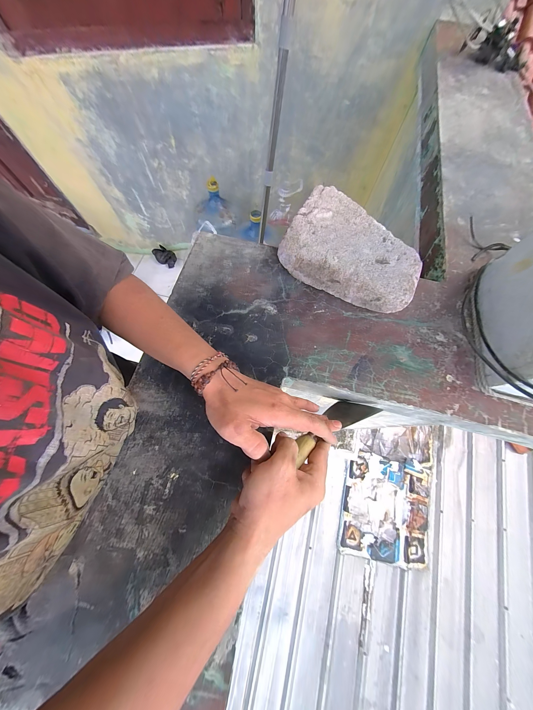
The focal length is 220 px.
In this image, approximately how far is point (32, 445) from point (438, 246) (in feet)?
2.056

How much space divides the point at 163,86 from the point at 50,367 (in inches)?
52.65

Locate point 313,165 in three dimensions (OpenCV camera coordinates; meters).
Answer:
(0.252, -1.024, 1.208)

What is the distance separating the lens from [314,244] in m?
0.303

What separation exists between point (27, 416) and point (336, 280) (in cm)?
33.7

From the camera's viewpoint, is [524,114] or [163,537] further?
[524,114]

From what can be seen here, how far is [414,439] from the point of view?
6.691 ft

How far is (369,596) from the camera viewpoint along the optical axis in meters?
1.793

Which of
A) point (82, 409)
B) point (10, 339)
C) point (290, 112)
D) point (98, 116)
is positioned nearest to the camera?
point (10, 339)

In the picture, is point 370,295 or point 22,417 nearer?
point 22,417

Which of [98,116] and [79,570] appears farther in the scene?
[98,116]

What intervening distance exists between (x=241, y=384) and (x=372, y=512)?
229.5cm

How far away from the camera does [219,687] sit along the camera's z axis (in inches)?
7.99

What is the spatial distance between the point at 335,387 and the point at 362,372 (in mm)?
45

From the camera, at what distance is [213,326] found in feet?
1.093

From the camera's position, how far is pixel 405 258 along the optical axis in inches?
11.72

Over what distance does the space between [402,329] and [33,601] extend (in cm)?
53.6

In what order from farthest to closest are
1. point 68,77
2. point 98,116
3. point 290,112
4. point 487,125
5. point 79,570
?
point 290,112
point 98,116
point 68,77
point 487,125
point 79,570

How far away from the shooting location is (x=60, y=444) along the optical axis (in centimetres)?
17.8

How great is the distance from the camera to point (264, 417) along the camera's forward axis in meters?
0.220

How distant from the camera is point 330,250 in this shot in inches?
11.74

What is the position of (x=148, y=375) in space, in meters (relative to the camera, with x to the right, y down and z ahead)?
(-0.161, 0.028, 0.306)

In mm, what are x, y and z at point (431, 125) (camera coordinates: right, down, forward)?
(446, -620, 606)
